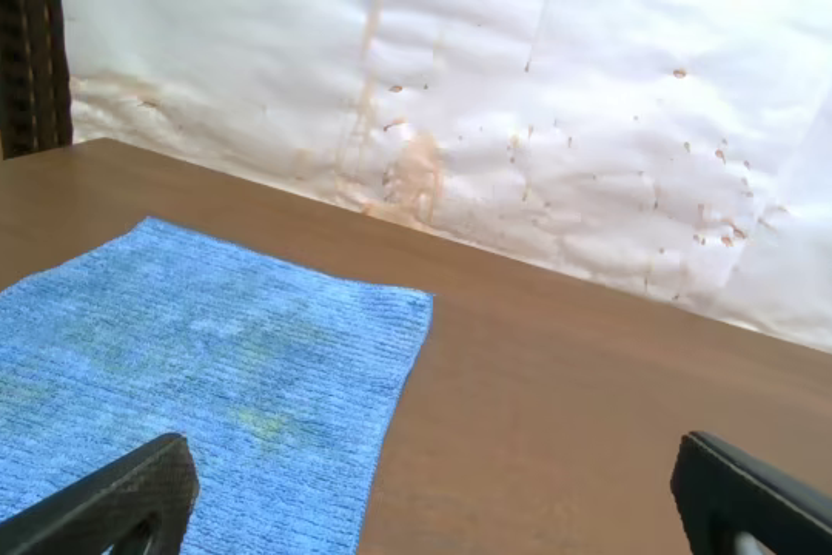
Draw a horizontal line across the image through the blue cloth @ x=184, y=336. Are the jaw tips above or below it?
Below.
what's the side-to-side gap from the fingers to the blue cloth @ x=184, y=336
0.188 m to the left.
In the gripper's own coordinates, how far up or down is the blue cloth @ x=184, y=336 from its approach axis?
0.124 m down.
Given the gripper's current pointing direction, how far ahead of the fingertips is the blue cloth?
0.222 m.
